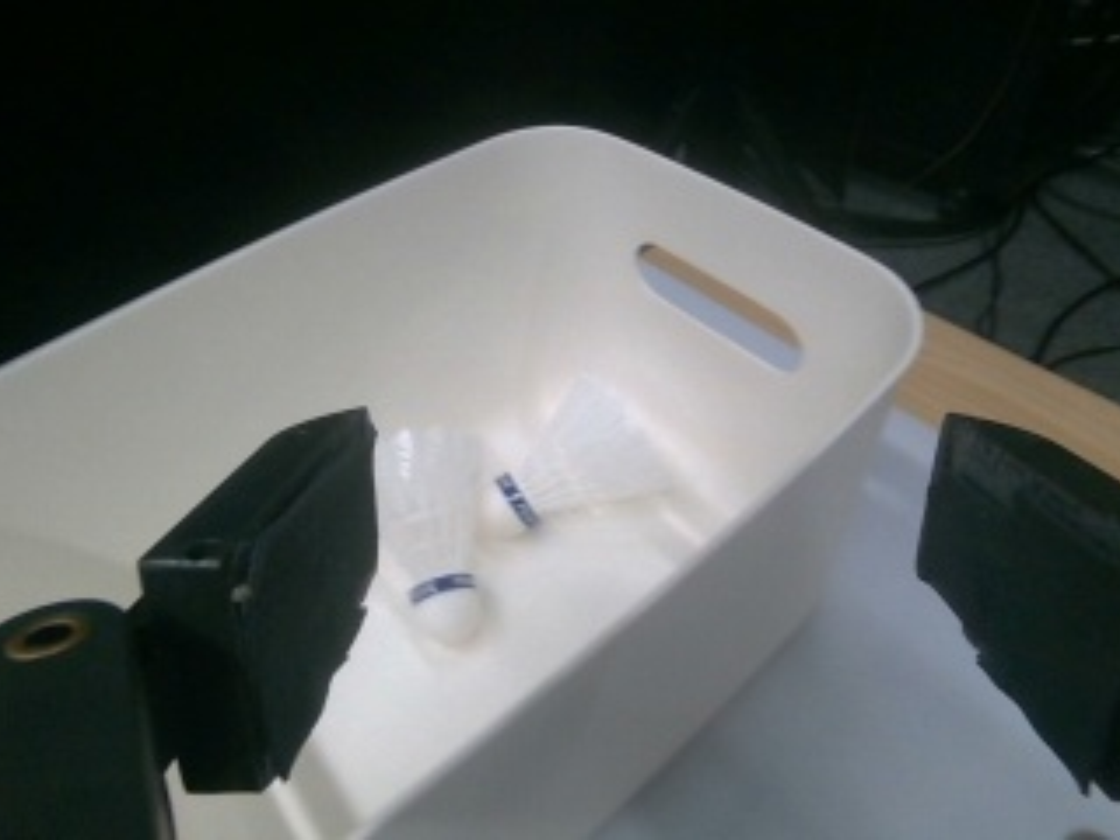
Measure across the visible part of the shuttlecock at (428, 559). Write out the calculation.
Actual size ≈ 8.1 cm
Edges: (428, 428), (428, 631)
Apparent size = 631 - 428 = 203 px
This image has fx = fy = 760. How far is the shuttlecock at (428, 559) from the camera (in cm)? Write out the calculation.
Distance = focal length · actual size / apparent size = 760 · 8.1 / 203 = 30.3 cm
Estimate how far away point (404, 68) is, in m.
1.145
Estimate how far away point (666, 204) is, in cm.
27.8
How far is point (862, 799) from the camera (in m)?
0.259
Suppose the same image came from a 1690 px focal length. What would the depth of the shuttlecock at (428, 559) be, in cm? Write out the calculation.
Distance = focal length · actual size / apparent size = 1690 · 8.1 / 203 = 67.4 cm
